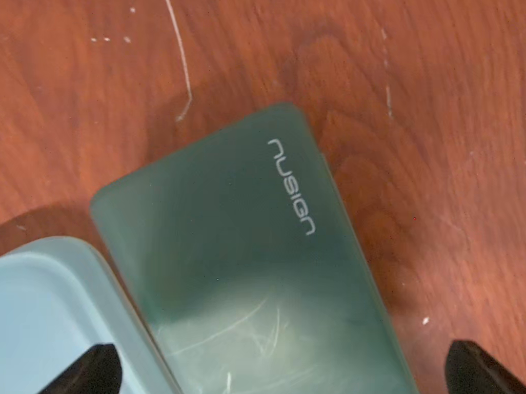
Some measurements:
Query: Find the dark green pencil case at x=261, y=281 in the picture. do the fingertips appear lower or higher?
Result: In the picture, the fingertips appear lower than the dark green pencil case at x=261, y=281.
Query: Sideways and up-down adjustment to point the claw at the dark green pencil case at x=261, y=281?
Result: 9mm to the left and 21mm up.
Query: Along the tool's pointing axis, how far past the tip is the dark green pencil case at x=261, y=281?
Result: That'd be 10mm.
